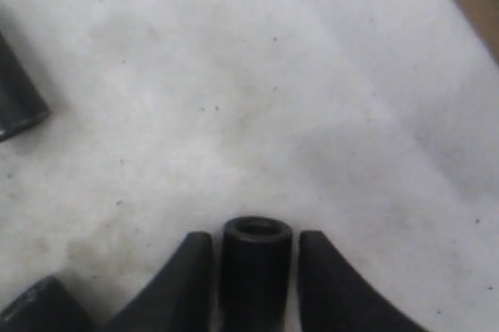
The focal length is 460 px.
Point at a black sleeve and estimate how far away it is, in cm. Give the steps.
Position in the image: (256, 298)
Endpoints: (217, 288), (287, 296)
Size in the image = √((287 - 217)² + (296 - 288)²) = 70 px
Actual size ≈ 1.7 cm
Distance from the camera = focal length × actual size / size in the image = 460 × 1.7 / 70 = 11.2 cm
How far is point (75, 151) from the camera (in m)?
0.119
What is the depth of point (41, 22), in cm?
11.4
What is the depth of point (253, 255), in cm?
10.4
